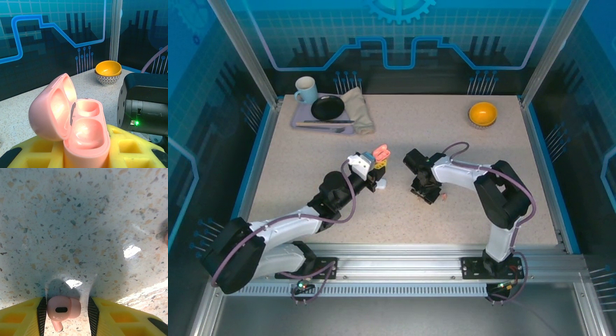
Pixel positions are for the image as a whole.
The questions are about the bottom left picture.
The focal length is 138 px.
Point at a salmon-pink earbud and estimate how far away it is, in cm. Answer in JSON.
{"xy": [59, 308], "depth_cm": 8.6}
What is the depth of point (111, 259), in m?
0.077
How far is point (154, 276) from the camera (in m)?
0.079
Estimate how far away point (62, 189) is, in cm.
6.4
